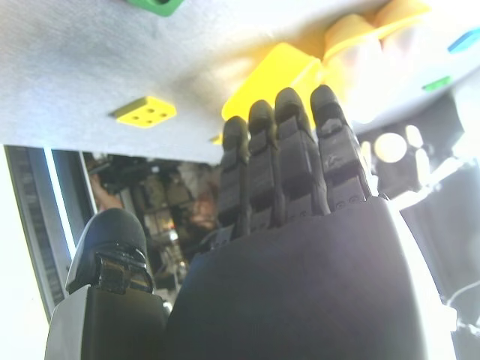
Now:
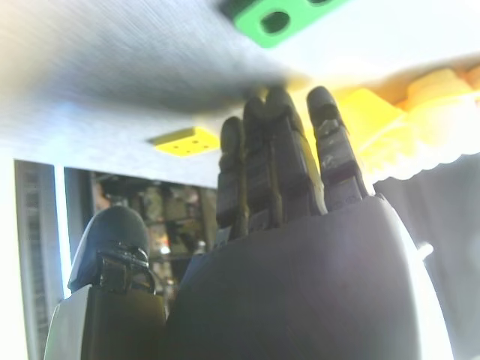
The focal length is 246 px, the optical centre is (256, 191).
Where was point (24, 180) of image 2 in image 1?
[19, 171]
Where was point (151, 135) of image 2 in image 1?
[111, 108]
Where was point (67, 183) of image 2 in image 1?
[58, 169]
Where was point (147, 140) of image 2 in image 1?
[108, 114]
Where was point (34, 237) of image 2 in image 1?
[37, 221]
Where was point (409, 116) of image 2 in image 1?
[323, 62]
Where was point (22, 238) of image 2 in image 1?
[26, 222]
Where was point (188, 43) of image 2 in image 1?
[105, 21]
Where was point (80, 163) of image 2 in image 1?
[61, 144]
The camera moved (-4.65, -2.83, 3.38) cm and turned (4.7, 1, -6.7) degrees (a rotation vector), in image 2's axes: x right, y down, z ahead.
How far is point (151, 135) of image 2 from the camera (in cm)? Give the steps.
Match in image 1: (111, 108)
Lens distortion: small
Without the rotation = (111, 108) rotated by (-4.7, -1, 6.7) degrees = (119, 113)
Parallax in x = 119 - 151 = -32 px
Pixels from centre = 119 - 256 = -137 px
Depth = (focal length * move right - pixels from centre * move ahead) / parallax = (246 * (-4.65) - (-137) * 3.38) / (-32) = (-1143.9 - (-463.06)) / (-32) = -680.84 / (-32) = 21.3 cm
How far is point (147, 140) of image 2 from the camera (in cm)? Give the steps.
Match in image 1: (108, 114)
Lens distortion: small
Without the rotation = (108, 114) rotated by (-4.7, -1, 6.7) degrees = (115, 118)
Parallax in x = 115 - 147 = -32 px
Pixels from centre = 115 - 256 = -141 px
Depth = (focal length * move right - pixels from centre * move ahead) / parallax = (246 * (-4.65) - (-141) * 3.38) / (-32) = (-1143.9 - (-476.58)) / (-32) = -667.32 / (-32) = 20.9 cm
